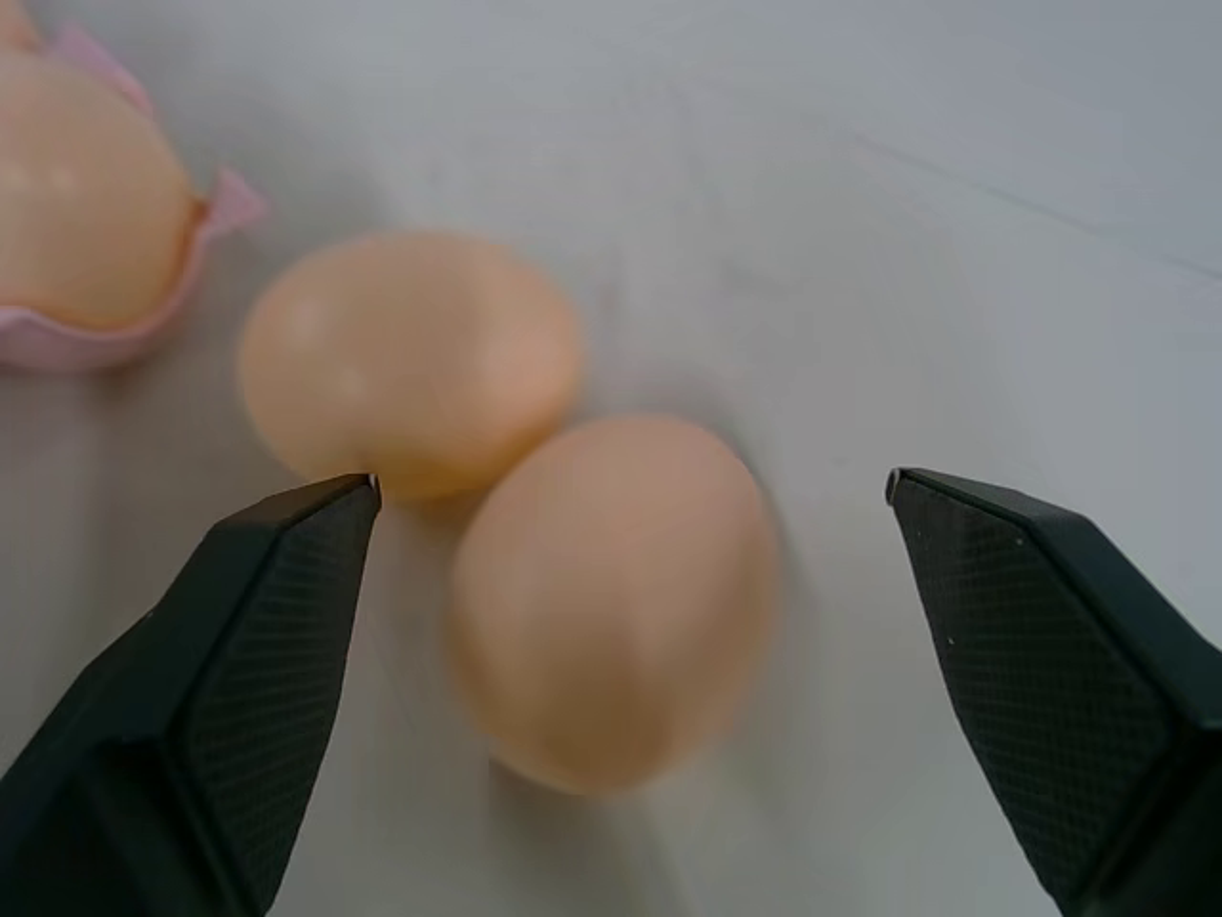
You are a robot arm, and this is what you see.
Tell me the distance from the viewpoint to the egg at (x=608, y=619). It's 9.5 cm away.
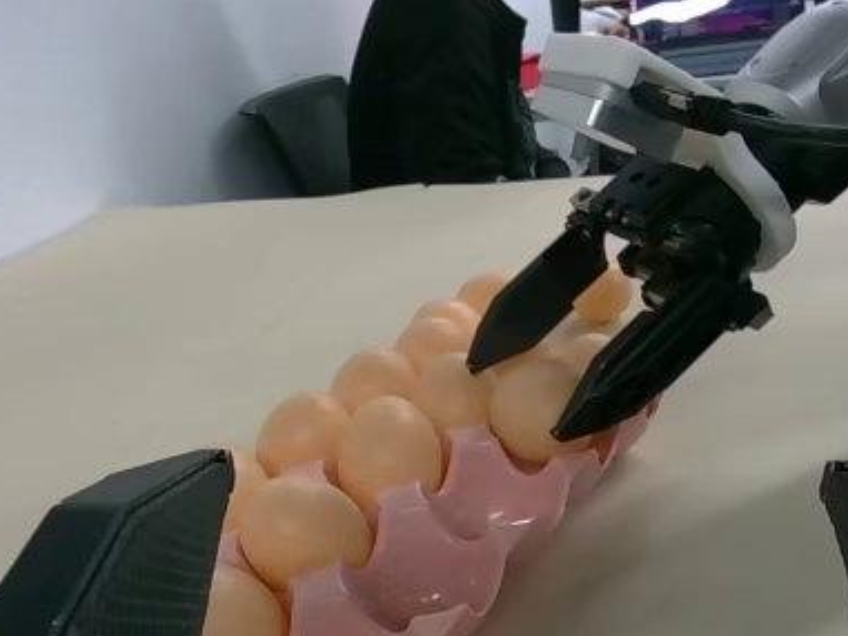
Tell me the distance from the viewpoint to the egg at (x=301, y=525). It's 24.3 cm away.
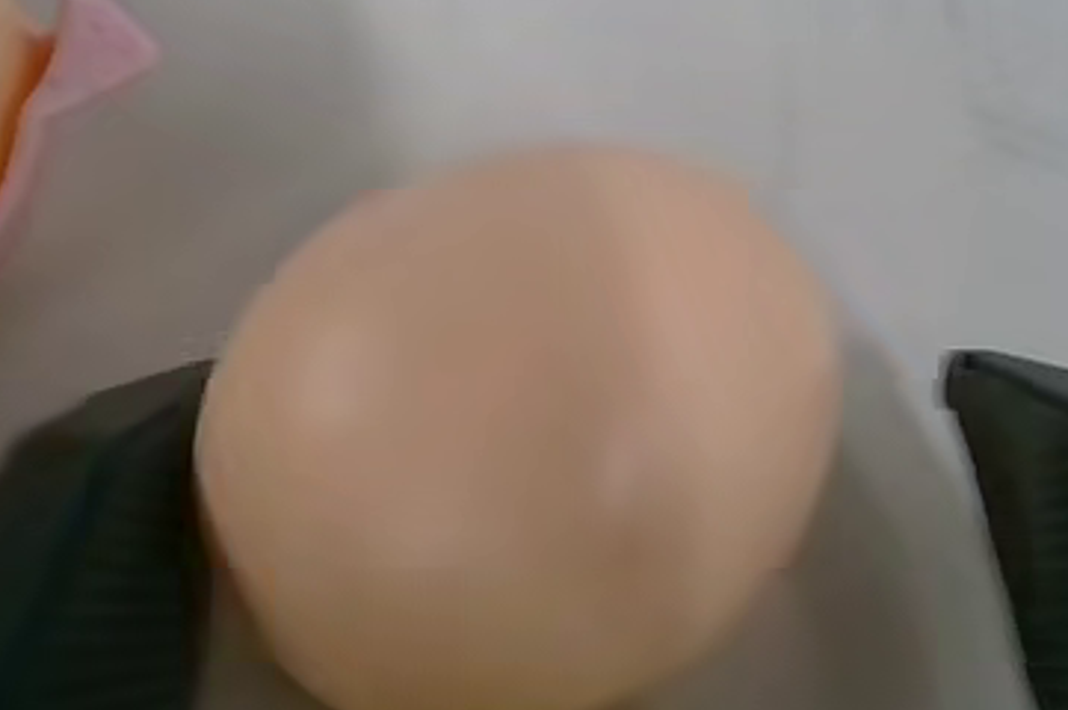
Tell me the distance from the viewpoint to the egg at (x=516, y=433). It's 7.3 cm away.
